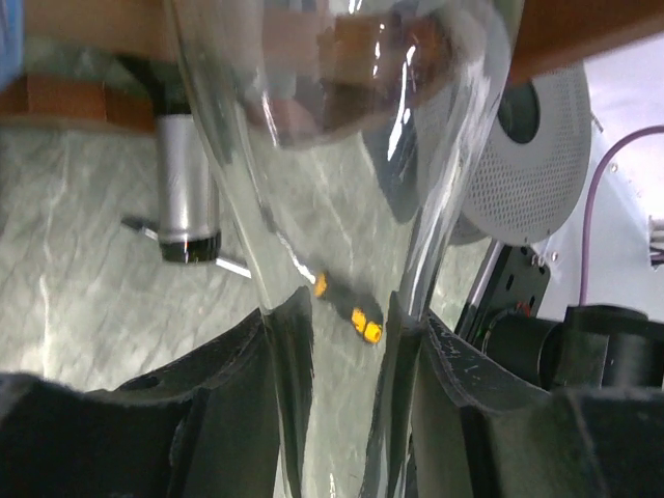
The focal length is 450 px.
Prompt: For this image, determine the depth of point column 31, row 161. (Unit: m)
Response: Depth: 0.218m.

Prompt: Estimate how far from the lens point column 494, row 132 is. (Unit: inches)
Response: Looks like 11.6in.

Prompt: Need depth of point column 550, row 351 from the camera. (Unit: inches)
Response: About 12.8in from the camera.

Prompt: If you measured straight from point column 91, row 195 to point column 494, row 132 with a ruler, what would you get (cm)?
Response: Estimated: 24.3cm.

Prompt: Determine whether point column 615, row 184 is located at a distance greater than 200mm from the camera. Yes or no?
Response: yes

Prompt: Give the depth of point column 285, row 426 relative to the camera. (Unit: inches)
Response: The camera is 4.8in from point column 285, row 426.

